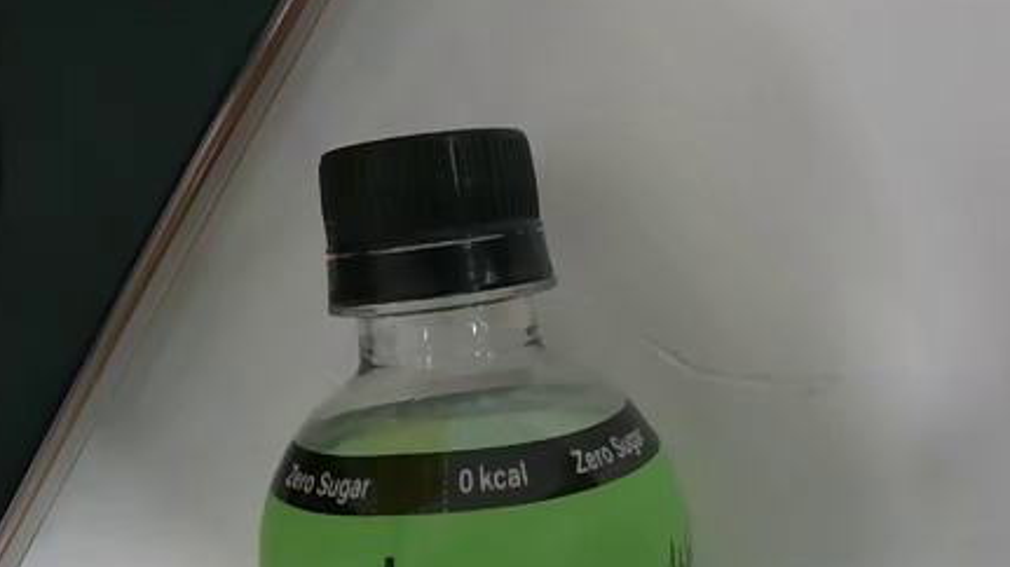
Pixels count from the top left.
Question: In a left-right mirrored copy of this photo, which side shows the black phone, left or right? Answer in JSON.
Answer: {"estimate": "right"}

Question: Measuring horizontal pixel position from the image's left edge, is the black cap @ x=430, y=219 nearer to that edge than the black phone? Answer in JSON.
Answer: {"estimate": "no"}

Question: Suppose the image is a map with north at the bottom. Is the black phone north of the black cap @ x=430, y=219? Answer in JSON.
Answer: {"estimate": "no"}

